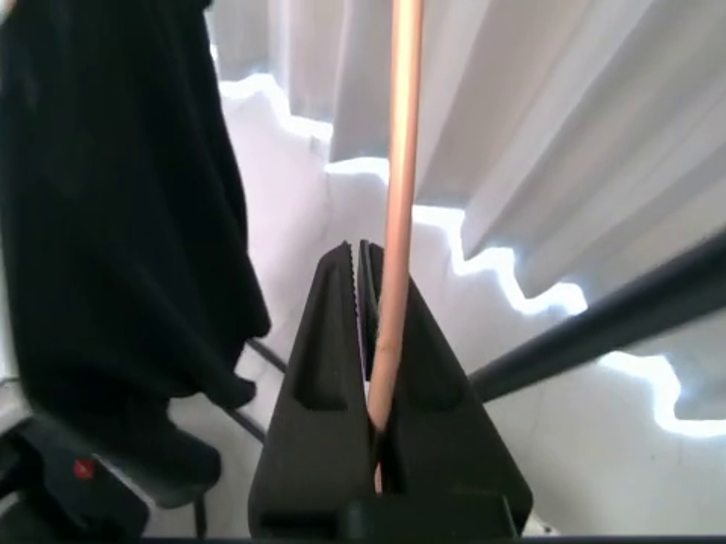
the point at (283, 242) camera distance (mm): 1227
the point at (515, 121) camera distance (mm): 951
the point at (439, 248) camera distance (mm): 1272
the point at (578, 239) camera distance (mm): 1053
the point at (280, 23) camera distance (mm): 1114
the point at (685, 238) camera distance (mm): 886
camera-to-point at (469, 221) distance (mm): 1234
est. distance the point at (469, 221) to the point at (578, 239) (mm): 265
